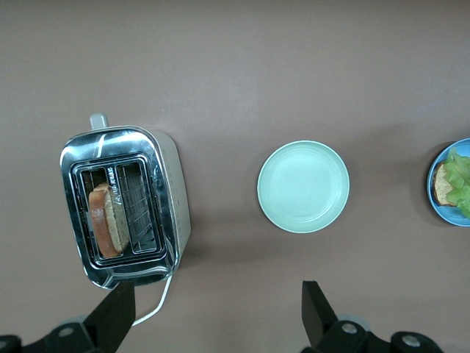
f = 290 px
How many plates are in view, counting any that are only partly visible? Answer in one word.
Two
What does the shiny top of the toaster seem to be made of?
It seems to be made of polished metal.
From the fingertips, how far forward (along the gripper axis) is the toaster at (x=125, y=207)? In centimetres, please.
27.7 centimetres
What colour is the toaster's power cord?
The cord is white.
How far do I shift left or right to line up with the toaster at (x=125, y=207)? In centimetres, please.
left 16.3 centimetres
